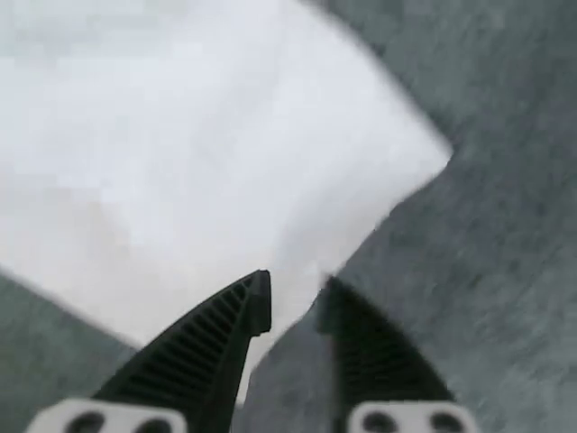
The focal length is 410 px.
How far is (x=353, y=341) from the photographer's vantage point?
0.099m

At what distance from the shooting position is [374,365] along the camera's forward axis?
0.298ft

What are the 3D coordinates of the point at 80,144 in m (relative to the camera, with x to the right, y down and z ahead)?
(-0.083, -0.027, 0.156)

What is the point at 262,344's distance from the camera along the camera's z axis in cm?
19.1

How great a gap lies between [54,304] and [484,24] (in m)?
0.204

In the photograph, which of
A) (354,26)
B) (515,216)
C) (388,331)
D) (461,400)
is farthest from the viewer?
(461,400)

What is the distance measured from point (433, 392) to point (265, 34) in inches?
4.93

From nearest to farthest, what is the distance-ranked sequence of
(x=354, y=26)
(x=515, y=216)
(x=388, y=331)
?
1. (x=388, y=331)
2. (x=354, y=26)
3. (x=515, y=216)

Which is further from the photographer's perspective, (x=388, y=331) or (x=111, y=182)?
(x=111, y=182)

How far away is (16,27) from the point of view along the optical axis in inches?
5.53

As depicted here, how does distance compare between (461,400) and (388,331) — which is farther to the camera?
(461,400)

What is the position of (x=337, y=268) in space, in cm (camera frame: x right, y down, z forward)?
(1.8, 2.3, 18.1)

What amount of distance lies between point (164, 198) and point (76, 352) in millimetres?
83

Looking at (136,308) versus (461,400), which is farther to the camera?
(461,400)

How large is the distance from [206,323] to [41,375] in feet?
0.424

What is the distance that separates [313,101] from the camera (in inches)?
6.10

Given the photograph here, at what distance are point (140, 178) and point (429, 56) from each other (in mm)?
120

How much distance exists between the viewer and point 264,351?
7.57 inches

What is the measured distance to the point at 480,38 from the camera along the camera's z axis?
15.0 cm

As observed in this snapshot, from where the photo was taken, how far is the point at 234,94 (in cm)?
15.3

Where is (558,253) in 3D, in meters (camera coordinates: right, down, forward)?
(0.118, 0.016, 0.184)

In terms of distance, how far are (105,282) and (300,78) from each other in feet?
0.384

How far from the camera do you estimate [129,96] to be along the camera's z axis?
0.151 metres
